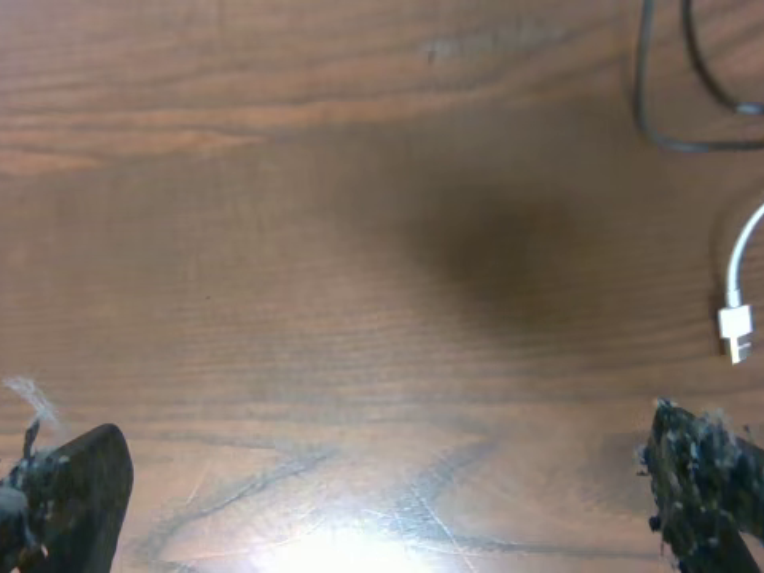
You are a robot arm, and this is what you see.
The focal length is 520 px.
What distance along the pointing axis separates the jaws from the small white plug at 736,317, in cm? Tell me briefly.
Approx. 14.9 centimetres.
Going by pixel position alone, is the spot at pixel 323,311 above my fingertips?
Yes.
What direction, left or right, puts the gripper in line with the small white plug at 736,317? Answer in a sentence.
That's right.
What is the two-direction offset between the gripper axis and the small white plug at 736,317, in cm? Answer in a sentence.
It's 17.5 centimetres right and 4.6 centimetres down.
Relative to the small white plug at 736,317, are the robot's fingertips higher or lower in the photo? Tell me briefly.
In the photo, the robot's fingertips appear lower than the small white plug at 736,317.
